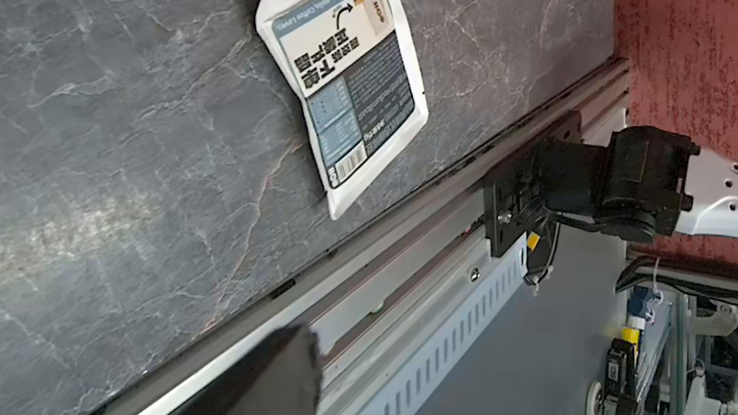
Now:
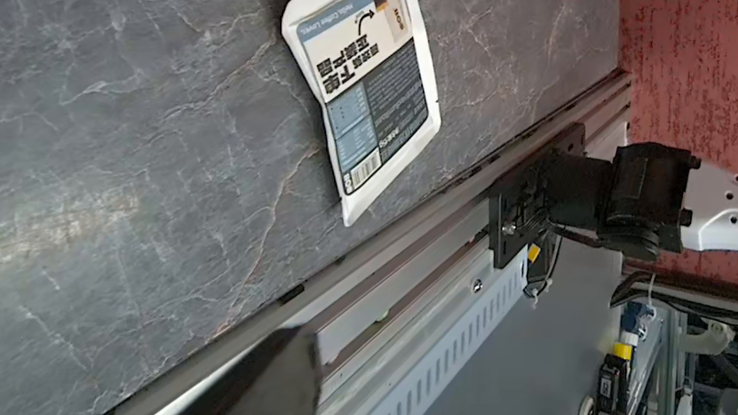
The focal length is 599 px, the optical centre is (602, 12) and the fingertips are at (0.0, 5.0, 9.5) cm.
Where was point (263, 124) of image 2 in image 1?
[242, 121]
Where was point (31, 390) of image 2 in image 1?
[14, 390]
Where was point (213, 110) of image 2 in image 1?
[189, 109]
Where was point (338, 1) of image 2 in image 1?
out of view
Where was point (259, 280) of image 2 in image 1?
[246, 275]
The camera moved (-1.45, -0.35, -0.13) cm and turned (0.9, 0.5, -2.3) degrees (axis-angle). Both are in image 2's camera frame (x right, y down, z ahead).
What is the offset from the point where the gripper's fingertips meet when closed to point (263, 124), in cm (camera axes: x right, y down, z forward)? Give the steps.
Same point in image 1: (242, 121)
Lens distortion: small
Corrected for the turn = (242, 121) rotated by (-0.9, -0.5, 2.3) degrees = (230, 117)
Shift in x = 230 − 263 = -33 px
Pixels from centre = 230 − 602 = -372 px
Depth = (focal length × move right − pixels from centre × move ahead) / shift = (599 × (-1.45) − (-372) × (-0.13)) / (-33) = (-868.55 − 48.36) / (-33) = -916.91 / (-33) = 27.8 cm
Right of the camera ≈ -15.8 cm
Down from the camera ≈ 4.9 cm
Offset = (right, down, depth) − fingertips = (-15.8, 4.9, 27.8) − (0.0, 5.0, 9.5) = (-15.8, -0.1, 18.3) cm
Would the fingertips close on that exact spot? no
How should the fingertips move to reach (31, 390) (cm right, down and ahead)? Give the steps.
Same point in image 1: (14, 390)
Lens distortion: small
Corrected for the turn = (14, 390) rotated by (-0.9, -0.5, 2.3) degrees = (-17, 382)
Shift in x = -17 − 31 = -48 px
Pixels from centre = -17 − 602 = -619 px
Depth = (focal length × move right − pixels from centre × move ahead) / shift = (599 × (-1.45) − (-619) × (-0.13)) / (-48) = (-868.55 − 80.47) / (-48) = -949.02 / (-48) = 19.8 cm
Right of the camera ≈ -18.9 cm
Down from the camera ≈ 11.7 cm
Offset = (right, down, depth) − fingertips = (-18.9, 11.7, 19.8) − (0.0, 5.0, 9.5) = (-18.9, 6.7, 10.3) cm
Would the fingertips close on that exact spot? no
